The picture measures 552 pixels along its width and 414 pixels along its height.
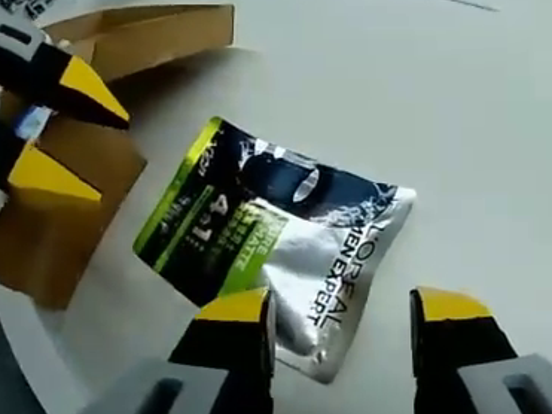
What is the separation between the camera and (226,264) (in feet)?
0.63

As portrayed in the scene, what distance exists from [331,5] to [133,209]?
0.940 feet

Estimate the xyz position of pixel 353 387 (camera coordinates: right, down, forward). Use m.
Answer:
(0.035, 0.098, 0.144)

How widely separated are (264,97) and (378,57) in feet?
0.34

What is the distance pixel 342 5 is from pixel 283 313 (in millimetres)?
306

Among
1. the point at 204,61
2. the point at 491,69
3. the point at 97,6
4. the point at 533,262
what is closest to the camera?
the point at 533,262

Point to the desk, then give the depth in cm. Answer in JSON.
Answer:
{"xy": [534, 100], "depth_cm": 17.2}

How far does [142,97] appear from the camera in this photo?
0.30 meters

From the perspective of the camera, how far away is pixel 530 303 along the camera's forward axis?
127 millimetres

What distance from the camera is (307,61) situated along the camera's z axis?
10.02 inches

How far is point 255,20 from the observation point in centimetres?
31.3

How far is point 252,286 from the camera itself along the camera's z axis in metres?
0.18

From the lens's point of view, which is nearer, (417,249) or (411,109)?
(417,249)

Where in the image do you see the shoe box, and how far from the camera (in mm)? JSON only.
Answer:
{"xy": [88, 152], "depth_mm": 199}

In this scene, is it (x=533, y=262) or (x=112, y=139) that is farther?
(x=112, y=139)

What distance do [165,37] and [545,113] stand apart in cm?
30.1

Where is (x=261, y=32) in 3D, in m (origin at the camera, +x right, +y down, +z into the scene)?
(-0.023, -0.182, 0.296)

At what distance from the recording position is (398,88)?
214mm

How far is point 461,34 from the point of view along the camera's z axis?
8.71 inches
